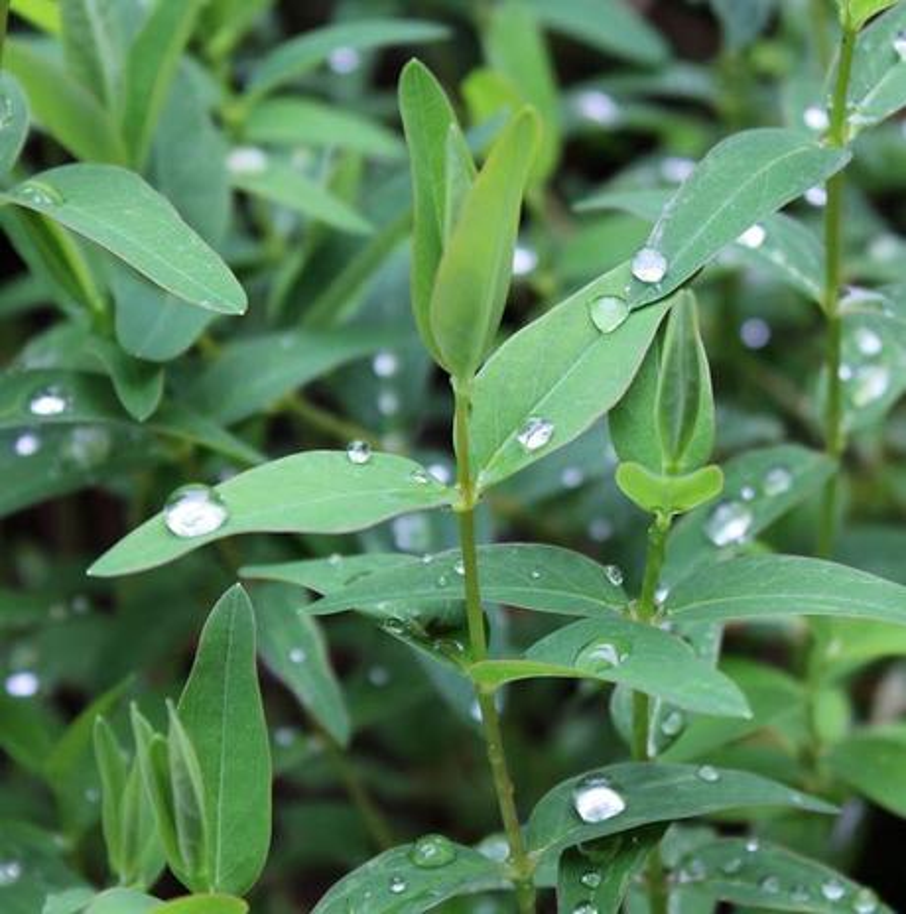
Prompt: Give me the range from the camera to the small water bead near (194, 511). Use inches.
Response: Maybe 11 in.

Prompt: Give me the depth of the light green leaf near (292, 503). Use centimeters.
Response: It's about 27 cm away.

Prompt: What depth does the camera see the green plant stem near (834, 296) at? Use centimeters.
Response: Maybe 33 cm.

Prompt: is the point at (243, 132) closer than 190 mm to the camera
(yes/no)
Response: No.

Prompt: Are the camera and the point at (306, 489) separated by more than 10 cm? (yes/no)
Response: Yes.

